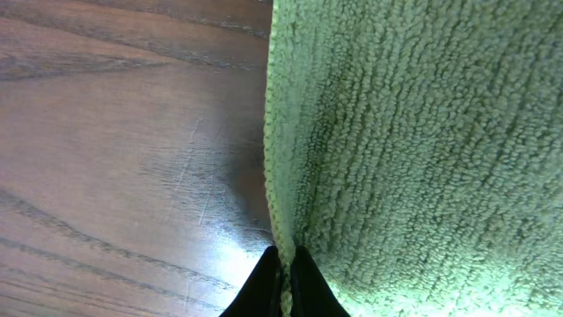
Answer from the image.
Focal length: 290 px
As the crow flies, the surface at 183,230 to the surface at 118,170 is 3 centimeters.
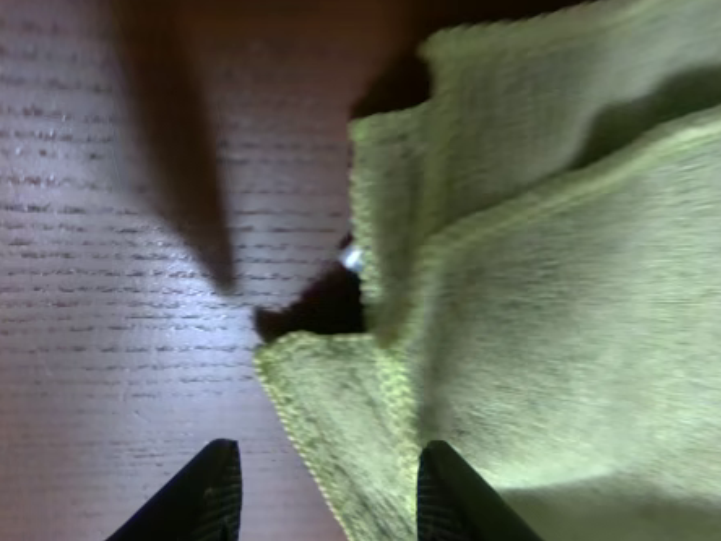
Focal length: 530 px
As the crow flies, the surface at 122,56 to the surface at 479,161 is 6 centimeters.
